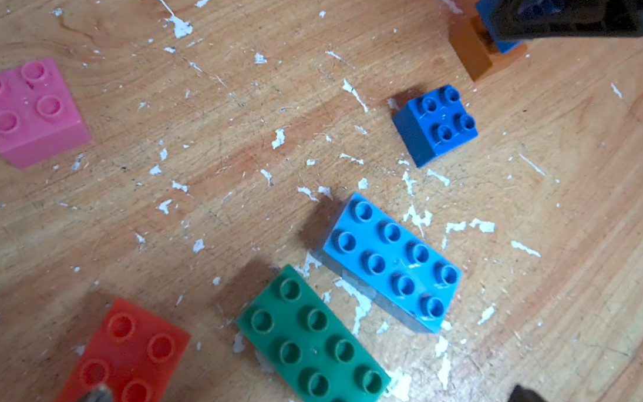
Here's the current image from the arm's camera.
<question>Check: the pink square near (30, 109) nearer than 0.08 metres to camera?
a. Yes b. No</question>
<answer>b</answer>
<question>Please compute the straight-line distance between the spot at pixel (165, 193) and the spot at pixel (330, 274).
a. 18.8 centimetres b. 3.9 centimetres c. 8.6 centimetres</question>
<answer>c</answer>
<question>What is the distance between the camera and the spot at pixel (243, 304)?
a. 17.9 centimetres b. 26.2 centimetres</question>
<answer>a</answer>
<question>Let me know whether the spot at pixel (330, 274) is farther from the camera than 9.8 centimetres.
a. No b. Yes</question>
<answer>b</answer>
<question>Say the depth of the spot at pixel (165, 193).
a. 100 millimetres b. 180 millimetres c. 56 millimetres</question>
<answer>b</answer>
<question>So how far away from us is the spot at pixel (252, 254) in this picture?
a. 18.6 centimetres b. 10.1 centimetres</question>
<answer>a</answer>
